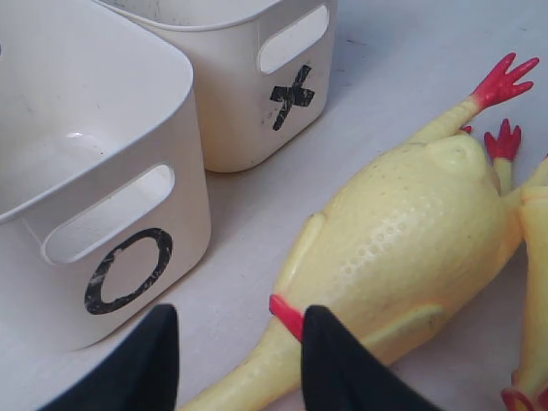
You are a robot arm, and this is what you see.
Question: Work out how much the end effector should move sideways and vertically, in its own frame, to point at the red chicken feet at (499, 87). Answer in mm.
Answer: right by 161, up by 39

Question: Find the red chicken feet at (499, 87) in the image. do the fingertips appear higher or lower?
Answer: lower

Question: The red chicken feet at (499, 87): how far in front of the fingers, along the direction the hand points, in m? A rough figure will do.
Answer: 0.21

